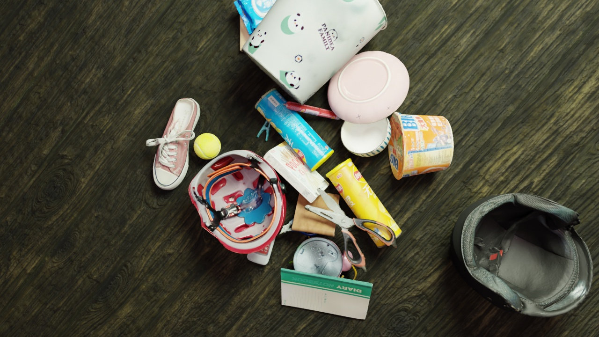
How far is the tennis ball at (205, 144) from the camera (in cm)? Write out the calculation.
Endpoints: (193, 146), (221, 146)
Physical size ≈ 6.9 cm
Size in pixels = 221 - 193 = 28 px
Focal length ≈ 430 px
Distance = focal length * physical size / size in pixels = 430 * 6.9 / 28 = 106.0 cm
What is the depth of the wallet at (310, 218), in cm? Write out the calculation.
Endpoints: (293, 219), (335, 225)
Physical size ≈ 10.2 cm
Size in pixels = sqrt((335 - 293)^2 + (225 - 219)^2) = 42 px
Distance = focal length * physical size / size in pixels = 430 * 10.2 / 42 = 104.4 cm
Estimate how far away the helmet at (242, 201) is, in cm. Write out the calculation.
Endpoints: (202, 167), (274, 239)
Physical size ≈ 23.8 cm
Size in pixels = sqrt((274 - 202)^2 + (239 - 167)^2) = 102 px
Distance = focal length * physical size / size in pixels = 430 * 23.8 / 102 = 100.3 cm
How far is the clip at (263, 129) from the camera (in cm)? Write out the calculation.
Endpoints: (266, 120), (258, 137)
Physical size ≈ 4.6 cm
Size in pixels = sqrt((266 - 258)^2 + (137 - 120)^2) = 19 px
Distance = focal length * physical size / size in pixels = 430 * 4.6 / 19 = 104.1 cm
